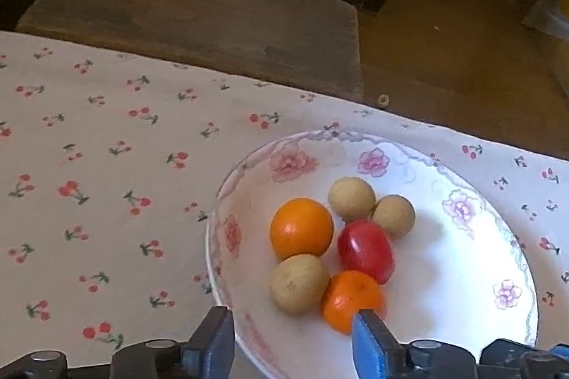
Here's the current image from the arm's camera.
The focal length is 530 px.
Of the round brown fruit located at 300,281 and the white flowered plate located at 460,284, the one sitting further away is the white flowered plate.
